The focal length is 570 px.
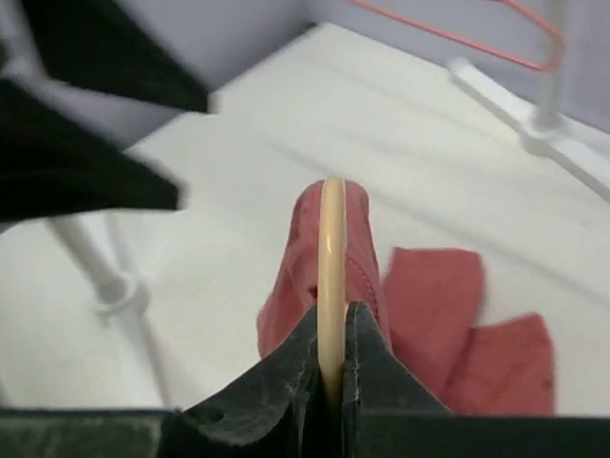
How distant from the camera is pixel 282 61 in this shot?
92.5cm

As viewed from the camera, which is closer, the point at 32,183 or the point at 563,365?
the point at 32,183

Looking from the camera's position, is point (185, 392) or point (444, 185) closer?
point (185, 392)

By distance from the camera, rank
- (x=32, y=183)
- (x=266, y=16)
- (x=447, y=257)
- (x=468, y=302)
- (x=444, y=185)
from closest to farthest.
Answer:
(x=32, y=183)
(x=468, y=302)
(x=447, y=257)
(x=444, y=185)
(x=266, y=16)

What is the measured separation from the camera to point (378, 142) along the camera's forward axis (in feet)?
2.447

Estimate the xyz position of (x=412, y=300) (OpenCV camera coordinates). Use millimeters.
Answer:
(108, 72, 555)

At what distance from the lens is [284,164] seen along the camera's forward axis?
756 millimetres

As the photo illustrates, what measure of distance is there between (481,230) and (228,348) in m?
0.301

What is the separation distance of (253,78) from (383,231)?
0.398m

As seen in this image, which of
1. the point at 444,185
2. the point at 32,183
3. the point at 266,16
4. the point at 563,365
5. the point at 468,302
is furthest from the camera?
the point at 266,16

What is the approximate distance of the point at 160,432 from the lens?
3.4 cm

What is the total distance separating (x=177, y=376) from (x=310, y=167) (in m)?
0.313

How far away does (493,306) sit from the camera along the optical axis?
54.7 cm

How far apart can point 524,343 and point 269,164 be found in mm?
408

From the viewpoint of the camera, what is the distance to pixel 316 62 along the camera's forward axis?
2.959ft

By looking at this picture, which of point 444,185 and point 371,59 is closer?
point 444,185

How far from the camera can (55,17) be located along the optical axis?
0.229 meters

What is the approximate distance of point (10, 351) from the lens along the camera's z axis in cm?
65.1

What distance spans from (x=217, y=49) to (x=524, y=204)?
1.837 feet

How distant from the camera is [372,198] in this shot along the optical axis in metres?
0.681

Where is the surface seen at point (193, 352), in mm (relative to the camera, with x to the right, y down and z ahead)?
(-115, 128, 594)

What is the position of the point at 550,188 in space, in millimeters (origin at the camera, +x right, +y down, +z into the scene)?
(285, -47, 630)

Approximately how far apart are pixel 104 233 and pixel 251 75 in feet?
1.171
